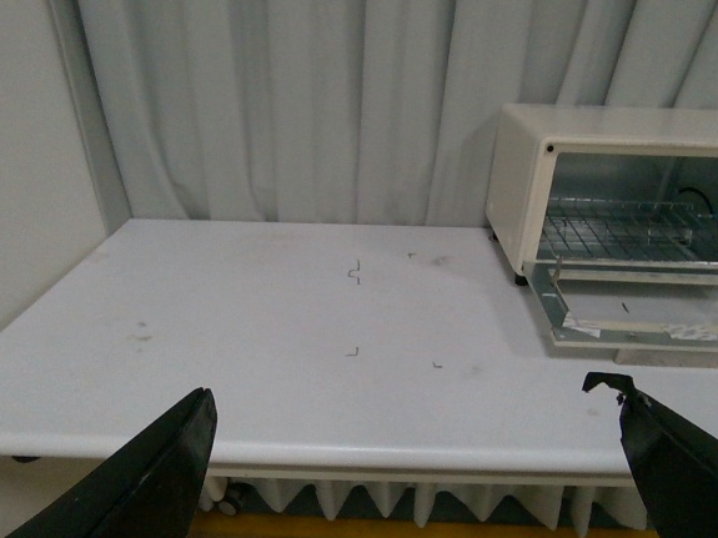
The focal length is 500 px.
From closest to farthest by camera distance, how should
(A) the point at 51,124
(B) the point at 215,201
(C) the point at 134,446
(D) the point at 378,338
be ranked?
(C) the point at 134,446, (D) the point at 378,338, (A) the point at 51,124, (B) the point at 215,201

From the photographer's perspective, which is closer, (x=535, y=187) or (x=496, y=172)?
(x=535, y=187)

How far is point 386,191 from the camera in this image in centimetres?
76.7

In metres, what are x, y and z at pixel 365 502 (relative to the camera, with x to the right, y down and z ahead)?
(0.012, 0.434, 0.908)

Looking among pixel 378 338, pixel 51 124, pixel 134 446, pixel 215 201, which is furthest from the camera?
pixel 215 201

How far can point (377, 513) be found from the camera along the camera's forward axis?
91.5 cm

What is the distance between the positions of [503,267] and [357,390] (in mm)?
332

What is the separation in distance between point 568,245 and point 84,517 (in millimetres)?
674

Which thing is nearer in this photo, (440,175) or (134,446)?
(134,446)

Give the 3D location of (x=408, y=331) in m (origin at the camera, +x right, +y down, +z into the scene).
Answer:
(0.056, 0.070, 0.553)

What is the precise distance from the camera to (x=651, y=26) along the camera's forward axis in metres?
0.634

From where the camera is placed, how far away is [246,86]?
0.710 meters

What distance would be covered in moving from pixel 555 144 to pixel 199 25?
1.573 ft

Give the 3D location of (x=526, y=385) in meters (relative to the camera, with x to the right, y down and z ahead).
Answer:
(0.163, 0.113, 0.478)

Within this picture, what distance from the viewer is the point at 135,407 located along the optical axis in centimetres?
44.7

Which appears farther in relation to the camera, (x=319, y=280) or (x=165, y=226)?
(x=165, y=226)

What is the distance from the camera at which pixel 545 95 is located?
0.692 meters

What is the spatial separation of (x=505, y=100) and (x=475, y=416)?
45.1 centimetres

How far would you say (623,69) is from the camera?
0.661m

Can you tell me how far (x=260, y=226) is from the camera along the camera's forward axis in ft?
2.637

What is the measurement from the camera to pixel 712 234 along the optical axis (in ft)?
2.138

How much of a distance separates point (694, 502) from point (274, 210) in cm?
75.2

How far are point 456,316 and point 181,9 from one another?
0.532 m
